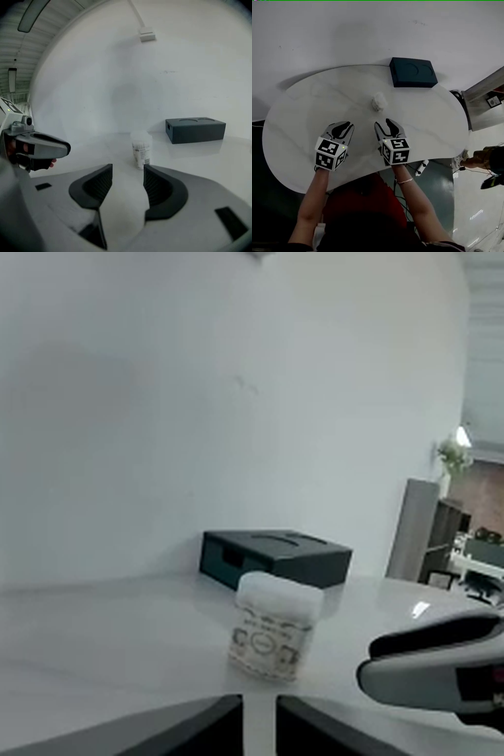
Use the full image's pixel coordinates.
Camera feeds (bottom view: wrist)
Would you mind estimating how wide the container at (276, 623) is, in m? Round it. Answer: 0.06 m wide.
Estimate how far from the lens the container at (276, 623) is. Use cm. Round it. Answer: It's about 24 cm away.
